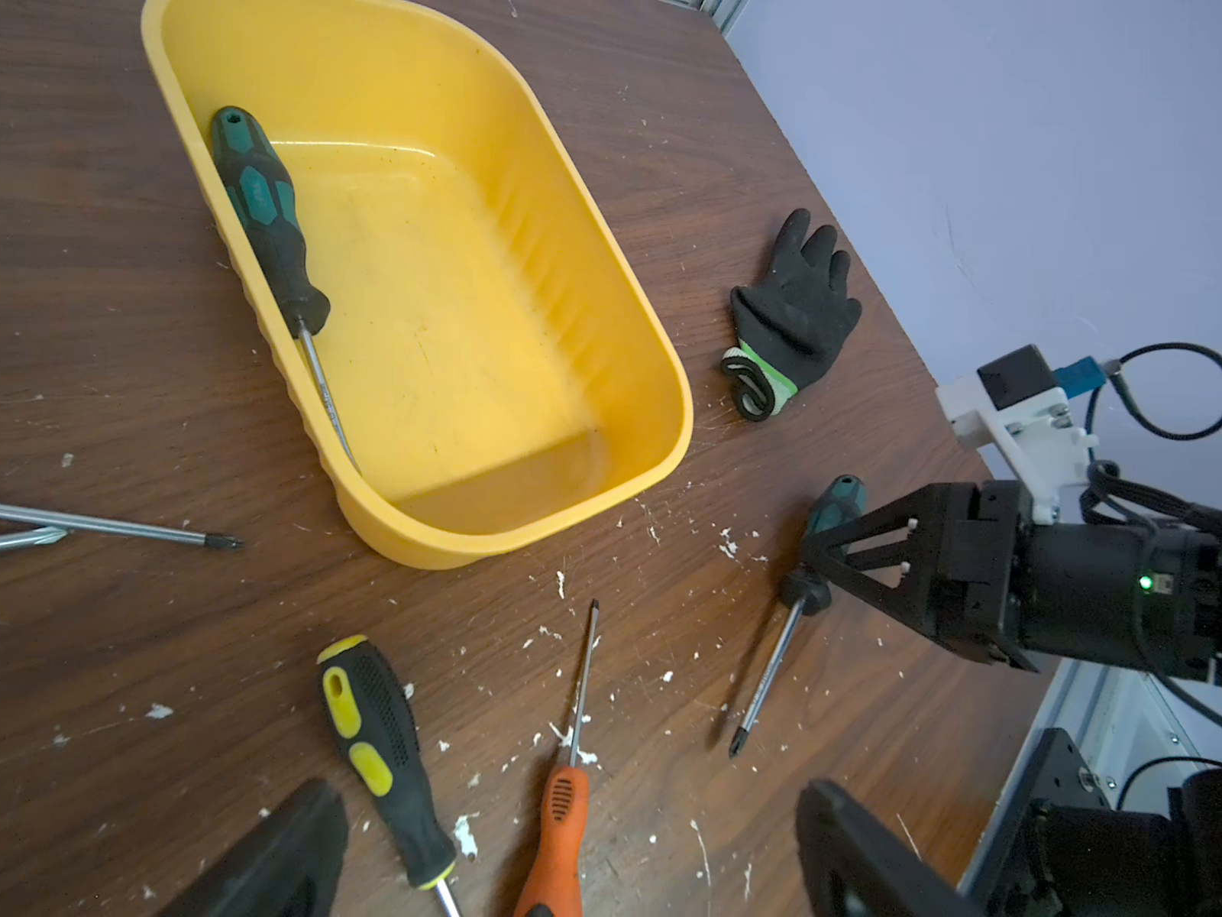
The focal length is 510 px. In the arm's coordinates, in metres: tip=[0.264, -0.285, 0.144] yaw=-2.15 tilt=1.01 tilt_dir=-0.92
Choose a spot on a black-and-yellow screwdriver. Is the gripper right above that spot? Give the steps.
Black-and-yellow screwdriver: pixel (372, 717)
Where the gripper would land: (422, 778)
Gap right in the image ≈ -0.021 m
Gap up in the image ≈ 0.017 m
Image right, in the arm's axes = (cos(yaw), sin(yaw)) = (cos(-2.15), sin(-2.15)) = (-0.547, -0.837)
Image up, in the arm's axes = (-sin(yaw), cos(yaw)) = (0.837, -0.547)
Move = gap right × image right + gap up × image up = -0.021 × (-0.547, -0.837) + 0.017 × (0.837, -0.547) = (0.026, 0.008) m
Target = tip + move = (0.264, -0.285) + (0.026, 0.008) = (0.290, -0.277) m
Length of the move = √(0.026² + 0.008²) = 0.027 m
Lined up (within 0.02 m)? 0.027 ≥ 0.02, so no
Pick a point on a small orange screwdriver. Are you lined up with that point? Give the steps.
Small orange screwdriver: pixel (560, 807)
Where the gripper would land: (422, 778)
Gap right in the image ≈ 0.057 m
Gap up in the image ≈ -0.010 m
Image right, in the arm's axes = (cos(yaw), sin(yaw)) = (cos(-2.15), sin(-2.15)) = (-0.547, -0.837)
Image up, in the arm's axes = (-sin(yaw), cos(yaw)) = (0.837, -0.547)
Move = gap right × image right + gap up × image up = 0.057 × (-0.547, -0.837) + (-0.010) × (0.837, -0.547) = (-0.040, -0.042) m
Target = tip + move = (0.264, -0.285) + (-0.040, -0.042) = (0.224, -0.327) m
Length of the move = √((-0.040)² + (-0.042)²) = 0.058 m
Lined up (within 0.02 m)? 0.058 ≥ 0.02, so no
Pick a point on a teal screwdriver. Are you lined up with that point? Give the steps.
Teal screwdriver: pixel (250, 166)
Where the gripper would land: (422, 778)
Gap right in the image ≈ -0.102 m
Gap up in the image ≈ 0.216 m
Image right, in the arm's axes = (cos(yaw), sin(yaw)) = (cos(-2.15), sin(-2.15)) = (-0.547, -0.837)
Image up, in the arm's axes = (-sin(yaw), cos(yaw)) = (0.837, -0.547)
Move = gap right × image right + gap up × image up = -0.102 × (-0.547, -0.837) + 0.216 × (0.837, -0.547) = (0.237, -0.033) m
Target = tip + move = (0.264, -0.285) + (0.237, -0.033) = (0.501, -0.318) m
Length of the move = √(0.237² + (-0.033)²) = 0.239 m
Lined up (within 0.02 m)? 0.239 ≥ 0.02, so no
